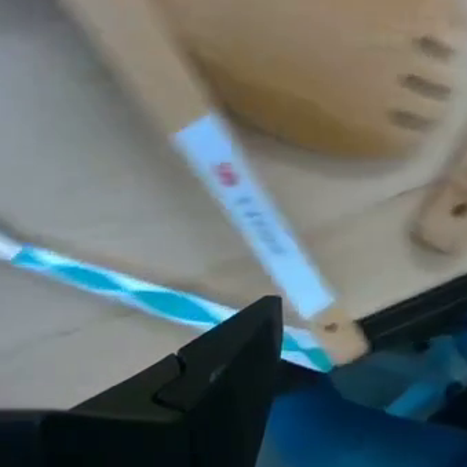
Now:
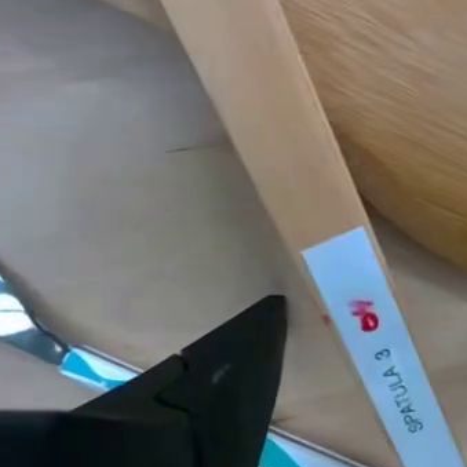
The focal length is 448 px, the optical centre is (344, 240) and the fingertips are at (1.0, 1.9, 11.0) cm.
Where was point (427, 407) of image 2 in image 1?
[286, 236]
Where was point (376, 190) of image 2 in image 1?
[229, 94]
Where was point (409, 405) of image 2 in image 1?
[271, 236]
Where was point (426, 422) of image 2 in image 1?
[285, 248]
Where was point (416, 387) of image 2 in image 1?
[275, 223]
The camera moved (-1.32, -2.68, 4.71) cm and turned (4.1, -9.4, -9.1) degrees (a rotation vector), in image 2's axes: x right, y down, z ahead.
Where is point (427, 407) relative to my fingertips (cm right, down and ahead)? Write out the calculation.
Match in image 1: (286, 236)
Lens distortion: small
Without the rotation = (286, 236) rotated by (-4.1, 9.4, 9.1) degrees = (358, 265)
Parallax in y = 265 - 407 = -142 px
Pixels from centre = 265 - 240 = 25 px
Depth = (focal length * move down - pixels from centre * move ahead) / parallax = (448 * (-2.68) - 25 * 4.71) / (-142) = (-1200.64 - 117.75) / (-142) = -1318.39 / (-142) = 9.3 cm
Right of the camera = (x - centre x) * depth / focal length = (427 - 344) * 9.3 / 448 = 1.7 cm
Down from the camera = (y - centre y) * depth / focal length = (407 - 240) * 9.3 / 448 = 3.5 cm
Offset = (right, down, depth) - fingertips = (1.7, 3.5, 9.3) - (1.0, 1.9, 11.0) = (0.7, 1.6, -1.7) cm
Between the fingers? yes
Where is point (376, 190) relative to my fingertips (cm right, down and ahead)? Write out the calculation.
Match in image 1: (229, 94)
Lens distortion: small
Without the rotation = (229, 94) rotated by (-4.1, 9.4, 9.1) degrees = (327, 122)
Parallax in y = 122 - 190 = -68 px
Pixels from centre = 122 - 240 = -118 px
Depth = (focal length * move down - pixels from centre * move ahead) / parallax = (448 * (-2.68) - (-118) * 4.71) / (-68) = (-1200.64 - (-555.78)) / (-68) = -644.86 / (-68) = 9.5 cm
Right of the camera = (x - centre x) * depth / focal length = (376 - 344) * 9.5 / 448 = 0.7 cm
Down from the camera = (y - centre y) * depth / focal length = (190 - 240) * 9.5 / 448 = -1.1 cm
Offset = (right, down, depth) - fingertips = (0.7, -1.1, 9.5) - (1.0, 1.9, 11.0) = (-0.3, -3.0, -1.5) cm
Between the fingers? no
